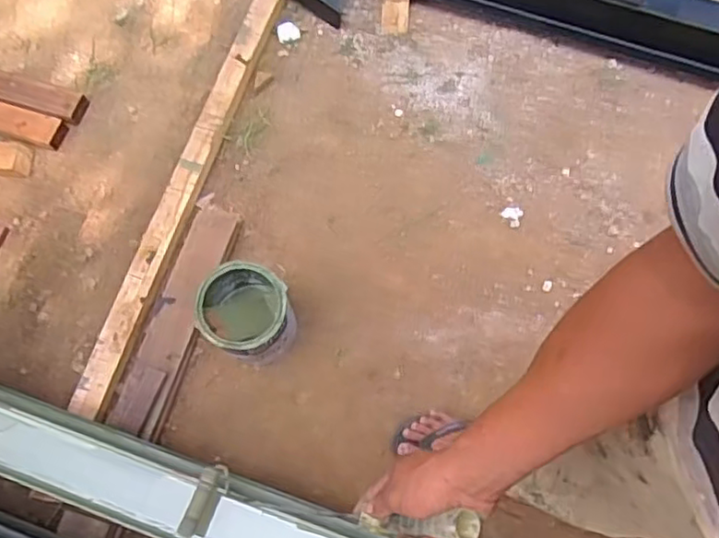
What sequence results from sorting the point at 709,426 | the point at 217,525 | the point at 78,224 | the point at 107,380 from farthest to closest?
1. the point at 78,224
2. the point at 107,380
3. the point at 217,525
4. the point at 709,426

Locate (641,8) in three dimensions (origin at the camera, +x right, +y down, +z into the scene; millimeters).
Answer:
(593, -548, 1393)

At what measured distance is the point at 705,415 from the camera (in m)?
0.50

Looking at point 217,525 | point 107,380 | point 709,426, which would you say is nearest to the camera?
point 709,426

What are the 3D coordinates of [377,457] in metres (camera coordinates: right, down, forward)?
(0.037, 0.385, 1.350)

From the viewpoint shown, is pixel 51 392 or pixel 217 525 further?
pixel 51 392

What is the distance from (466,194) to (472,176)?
0.05 metres

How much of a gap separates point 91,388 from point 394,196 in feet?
2.44

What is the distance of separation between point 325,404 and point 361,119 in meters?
0.66

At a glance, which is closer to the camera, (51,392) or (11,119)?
(51,392)

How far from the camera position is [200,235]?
56.75 inches

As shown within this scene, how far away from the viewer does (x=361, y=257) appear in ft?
4.70

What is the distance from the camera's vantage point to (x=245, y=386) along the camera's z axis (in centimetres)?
132.4

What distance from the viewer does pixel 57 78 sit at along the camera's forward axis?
1622mm

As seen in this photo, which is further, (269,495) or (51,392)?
(51,392)

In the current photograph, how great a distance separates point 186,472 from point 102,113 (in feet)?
3.08

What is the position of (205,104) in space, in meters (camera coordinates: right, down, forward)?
(-0.353, -0.377, 1.514)

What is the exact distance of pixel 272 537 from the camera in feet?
3.29

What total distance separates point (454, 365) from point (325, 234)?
0.40m

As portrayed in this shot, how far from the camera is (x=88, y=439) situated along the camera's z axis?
3.499 feet

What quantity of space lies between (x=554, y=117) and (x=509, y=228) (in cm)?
30.4

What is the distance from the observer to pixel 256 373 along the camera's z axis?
1325mm

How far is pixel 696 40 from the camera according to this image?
4.601ft
